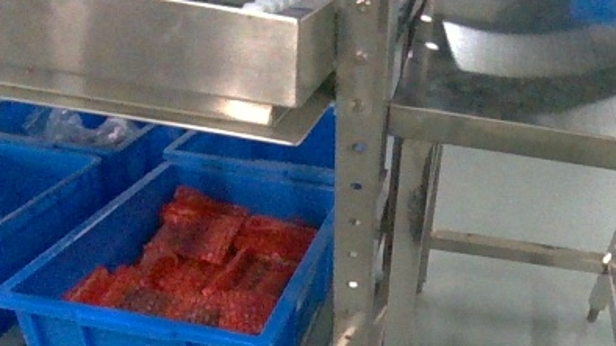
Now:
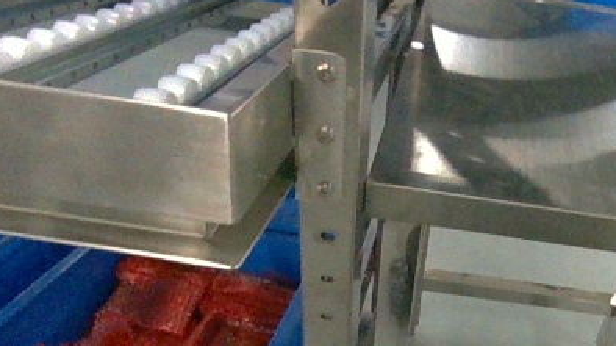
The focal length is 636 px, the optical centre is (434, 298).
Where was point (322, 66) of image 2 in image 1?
[360, 0]
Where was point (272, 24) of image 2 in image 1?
out of view
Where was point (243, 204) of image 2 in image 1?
[303, 94]
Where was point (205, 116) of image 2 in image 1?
[279, 20]
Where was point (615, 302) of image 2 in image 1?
[606, 261]
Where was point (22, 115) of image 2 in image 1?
[147, 18]
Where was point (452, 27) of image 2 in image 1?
[460, 0]
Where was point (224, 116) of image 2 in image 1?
[294, 20]
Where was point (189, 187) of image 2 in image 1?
[267, 75]
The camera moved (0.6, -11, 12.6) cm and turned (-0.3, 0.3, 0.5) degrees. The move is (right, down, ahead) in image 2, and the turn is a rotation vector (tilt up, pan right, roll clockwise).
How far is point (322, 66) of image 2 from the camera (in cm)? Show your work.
Same point in image 1: (360, 0)
Lens distortion: small
With the camera's turn undone = (360, 0) rotated by (0.3, -0.3, -0.5) degrees = (354, -4)
Disparity in y = -4 - 66 = -70 px
Pixels from centre = -4 - 298 = -302 px
Depth = (focal length * move down - pixels from centre * move ahead) / disparity = (636 * (-11) - (-302) * 12.6) / (-70) = (-6996 - (-3805.2)) / (-70) = -3190.8 / (-70) = 45.6 cm
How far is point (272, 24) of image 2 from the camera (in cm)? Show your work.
Same point in image 1: out of view, so can't triangulate
Estimated depth ≈ 67.1 cm
